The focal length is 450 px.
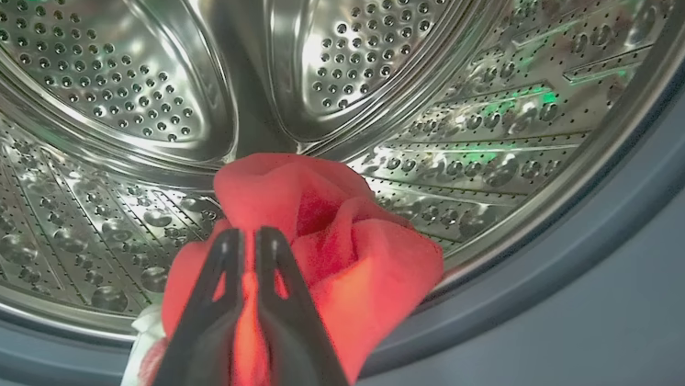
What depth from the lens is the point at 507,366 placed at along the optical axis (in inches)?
5.98

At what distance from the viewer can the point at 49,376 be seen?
16.5 centimetres

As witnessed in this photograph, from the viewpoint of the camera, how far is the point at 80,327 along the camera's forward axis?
0.187m

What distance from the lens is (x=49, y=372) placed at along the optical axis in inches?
6.54

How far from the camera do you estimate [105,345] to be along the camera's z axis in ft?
0.615

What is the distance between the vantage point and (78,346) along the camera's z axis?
0.593ft
